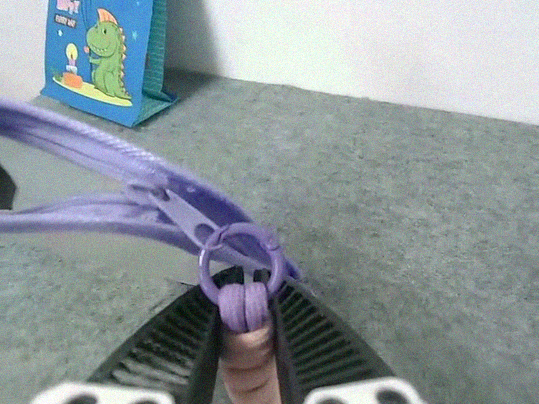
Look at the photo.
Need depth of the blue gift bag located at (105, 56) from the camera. Depth: 47.3cm.
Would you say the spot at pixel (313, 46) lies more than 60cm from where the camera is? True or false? false
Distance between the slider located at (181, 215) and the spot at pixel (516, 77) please Approximately 38.0cm.
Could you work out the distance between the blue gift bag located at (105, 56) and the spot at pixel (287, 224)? About 33.1cm.
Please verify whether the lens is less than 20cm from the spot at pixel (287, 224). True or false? false
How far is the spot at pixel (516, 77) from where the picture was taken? 37.1cm or so.
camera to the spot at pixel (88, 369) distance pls 26.6cm or so.
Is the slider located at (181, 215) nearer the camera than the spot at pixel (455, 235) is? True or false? true
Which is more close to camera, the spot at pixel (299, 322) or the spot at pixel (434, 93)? The spot at pixel (299, 322), by the look of it.
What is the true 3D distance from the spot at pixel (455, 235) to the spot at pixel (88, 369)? Approximately 29.2cm.
